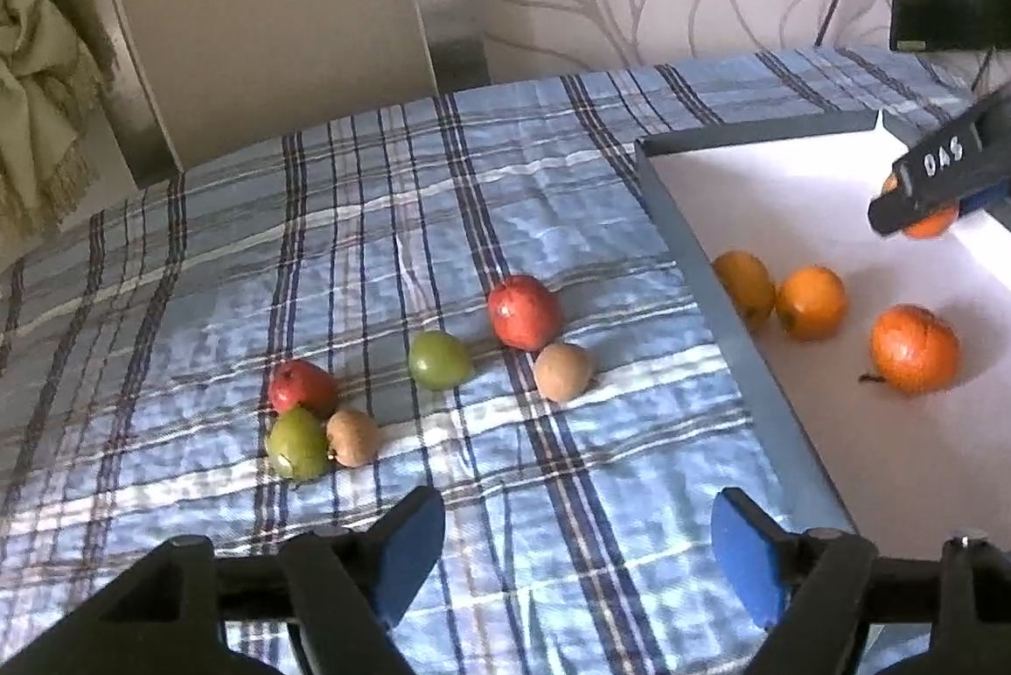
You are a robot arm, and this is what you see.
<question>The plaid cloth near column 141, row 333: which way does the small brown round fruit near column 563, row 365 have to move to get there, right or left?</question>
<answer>left</answer>
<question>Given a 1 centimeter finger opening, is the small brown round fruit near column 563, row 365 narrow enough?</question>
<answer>no</answer>
